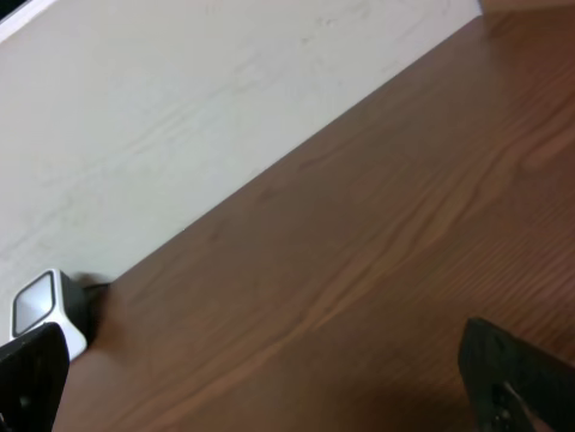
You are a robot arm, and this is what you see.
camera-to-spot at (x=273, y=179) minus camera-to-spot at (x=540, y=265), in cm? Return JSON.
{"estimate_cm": 31.3}
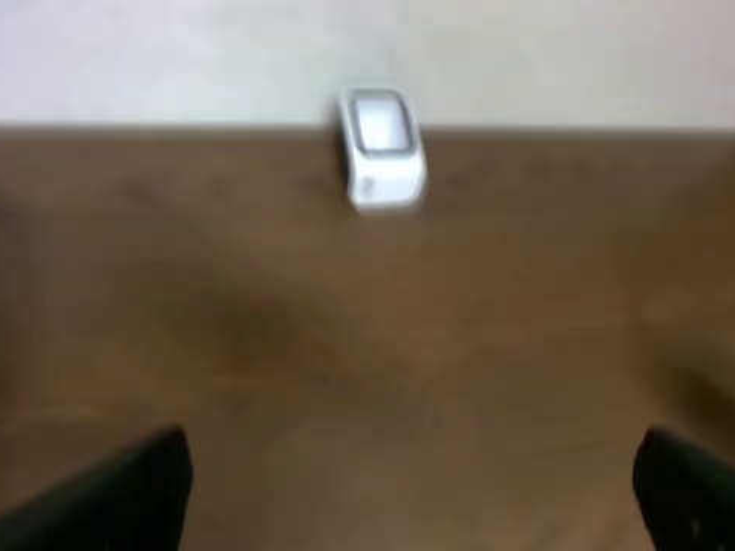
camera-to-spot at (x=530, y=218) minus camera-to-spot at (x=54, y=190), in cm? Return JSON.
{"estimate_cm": 10.6}
